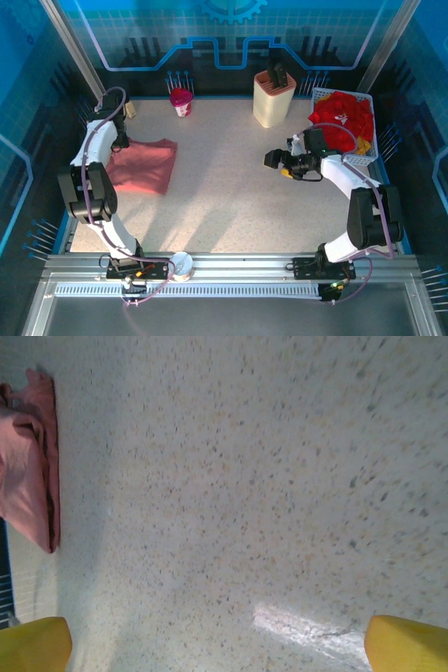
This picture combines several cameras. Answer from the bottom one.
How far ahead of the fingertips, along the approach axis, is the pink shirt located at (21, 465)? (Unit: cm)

Around 34.9 cm.

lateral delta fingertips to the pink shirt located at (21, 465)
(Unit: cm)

27.9 cm left.

